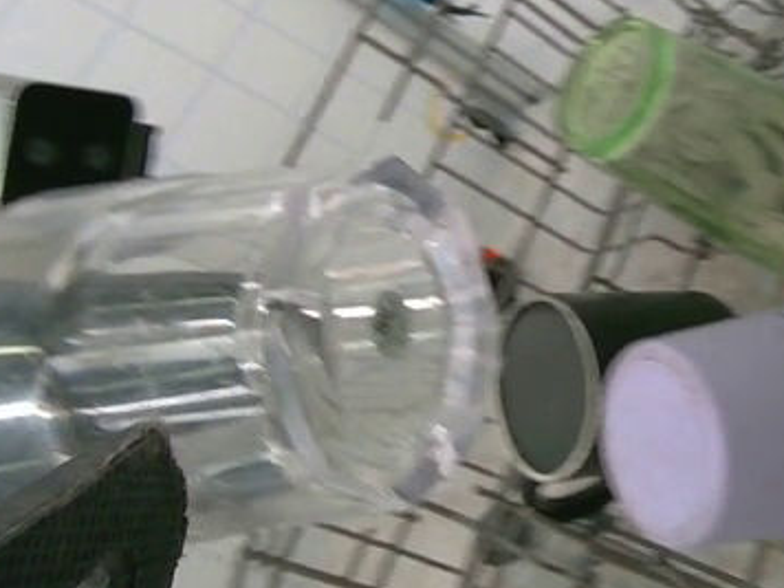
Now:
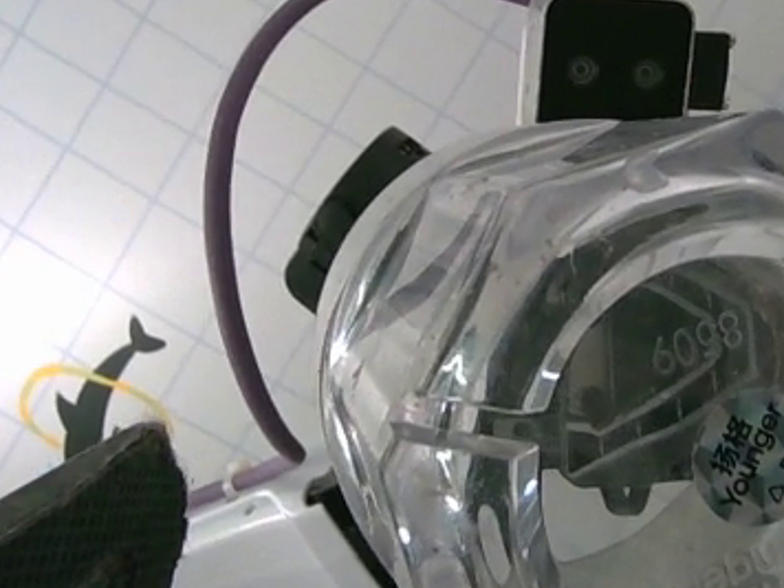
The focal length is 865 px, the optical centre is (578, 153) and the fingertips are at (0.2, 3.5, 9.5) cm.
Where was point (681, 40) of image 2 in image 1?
[122, 129]
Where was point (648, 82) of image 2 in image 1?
[99, 163]
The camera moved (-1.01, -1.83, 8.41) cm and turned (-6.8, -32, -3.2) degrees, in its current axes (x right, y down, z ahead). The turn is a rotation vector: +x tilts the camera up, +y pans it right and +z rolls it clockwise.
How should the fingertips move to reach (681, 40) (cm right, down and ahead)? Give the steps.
Match in image 1: (122, 129)
Lens distortion: too large to triangulate
Estimated depth ~ 23.4 cm
Right of the camera = (x - centre x) * depth / focal length = (681 - 578) * 23.4 / 865 = 2.8 cm
Down from the camera = (y - centre y) * depth / focal length = (40 - 153) * 23.4 / 865 = -3.1 cm
From the fingertips = (right, down, depth) - fingertips = (2.8, -3.1, 23.4) - (0.2, 3.5, 9.5) = (2.6, -6.6, 13.9) cm
Would the fingertips close on that exact spot? no
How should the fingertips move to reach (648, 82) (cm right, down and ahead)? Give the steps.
Match in image 1: (99, 163)
Lens distortion: too large to triangulate
Estimated depth ~ 23.4 cm
Right of the camera = (x - centre x) * depth / focal length = (648 - 578) * 23.4 / 865 = 1.9 cm
Down from the camera = (y - centre y) * depth / focal length = (82 - 153) * 23.4 / 865 = -1.9 cm
From the fingertips = (right, down, depth) - fingertips = (1.9, -1.9, 23.4) - (0.2, 3.5, 9.5) = (1.7, -5.4, 13.9) cm
Would the fingertips close on that exact spot? no
